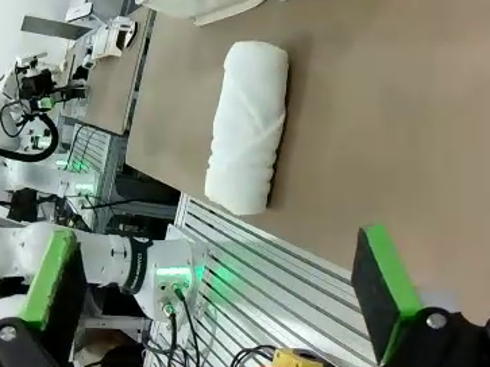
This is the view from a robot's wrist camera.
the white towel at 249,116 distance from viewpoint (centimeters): 59.1
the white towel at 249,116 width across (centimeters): 8.6
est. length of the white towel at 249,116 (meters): 0.213
